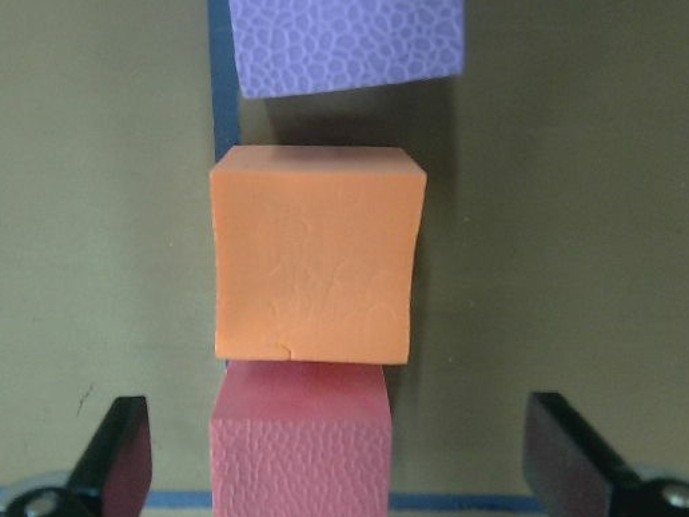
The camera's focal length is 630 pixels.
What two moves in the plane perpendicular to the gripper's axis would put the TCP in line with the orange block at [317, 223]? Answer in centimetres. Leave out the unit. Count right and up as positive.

(-0.5, 4.2)

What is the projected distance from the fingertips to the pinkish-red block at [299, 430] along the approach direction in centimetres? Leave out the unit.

3.8

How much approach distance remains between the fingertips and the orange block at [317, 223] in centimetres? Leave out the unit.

3.0

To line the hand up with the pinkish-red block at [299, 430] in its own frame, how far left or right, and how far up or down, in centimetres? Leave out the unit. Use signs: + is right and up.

(-1.0, -2.7)

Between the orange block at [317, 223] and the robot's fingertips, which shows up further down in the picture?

the robot's fingertips

